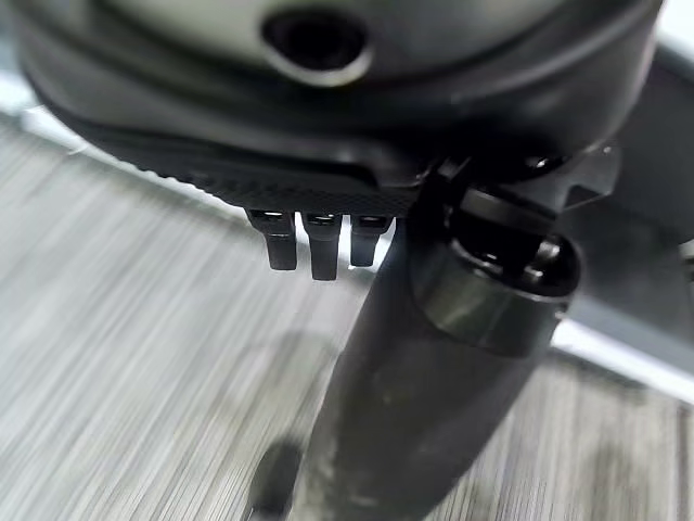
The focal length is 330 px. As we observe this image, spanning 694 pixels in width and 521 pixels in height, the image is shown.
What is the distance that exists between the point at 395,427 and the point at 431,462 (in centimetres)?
1.3

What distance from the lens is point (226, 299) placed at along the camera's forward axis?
590 millimetres

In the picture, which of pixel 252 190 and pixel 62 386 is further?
pixel 62 386

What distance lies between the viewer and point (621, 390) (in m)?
0.698

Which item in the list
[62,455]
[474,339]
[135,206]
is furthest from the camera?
[135,206]

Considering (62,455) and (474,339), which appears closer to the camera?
(474,339)

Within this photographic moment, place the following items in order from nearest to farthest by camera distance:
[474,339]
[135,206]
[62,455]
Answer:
[474,339] → [62,455] → [135,206]

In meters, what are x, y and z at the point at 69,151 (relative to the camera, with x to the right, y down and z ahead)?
(-0.563, -0.235, 0.626)

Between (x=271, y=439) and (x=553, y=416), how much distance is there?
53.6 cm

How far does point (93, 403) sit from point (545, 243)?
0.654 meters

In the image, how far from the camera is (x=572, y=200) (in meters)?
0.071

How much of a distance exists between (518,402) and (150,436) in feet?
2.116

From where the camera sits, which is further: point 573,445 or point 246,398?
point 573,445

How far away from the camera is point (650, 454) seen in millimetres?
663

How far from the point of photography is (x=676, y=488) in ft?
2.131

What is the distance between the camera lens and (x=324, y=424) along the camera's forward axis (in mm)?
108

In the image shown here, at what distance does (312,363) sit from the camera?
1.915 feet

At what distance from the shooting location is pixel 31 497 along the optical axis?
0.442m

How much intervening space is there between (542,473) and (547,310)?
71.6cm

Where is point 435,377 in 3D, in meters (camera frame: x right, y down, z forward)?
(0.016, 0.023, 0.073)

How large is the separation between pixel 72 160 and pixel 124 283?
280 millimetres

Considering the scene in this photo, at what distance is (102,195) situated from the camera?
1.995 ft

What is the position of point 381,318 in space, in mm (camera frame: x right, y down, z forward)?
(5, 11, 81)
